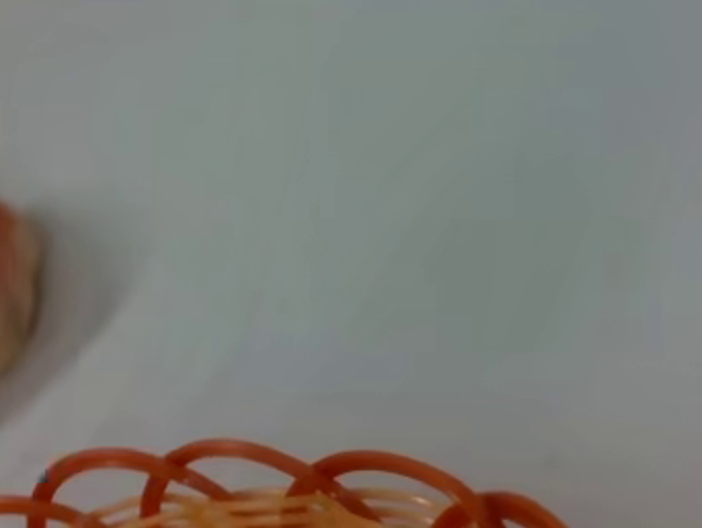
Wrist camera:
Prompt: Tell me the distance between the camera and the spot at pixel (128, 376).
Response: Approximately 33.4 cm

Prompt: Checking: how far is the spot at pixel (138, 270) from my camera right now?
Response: Approximately 35.1 cm

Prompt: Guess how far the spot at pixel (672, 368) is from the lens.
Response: Approximately 27.2 cm

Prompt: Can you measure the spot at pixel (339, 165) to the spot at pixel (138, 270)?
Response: Approximately 6.5 cm

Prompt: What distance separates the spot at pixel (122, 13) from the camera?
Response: Approximately 41.0 cm

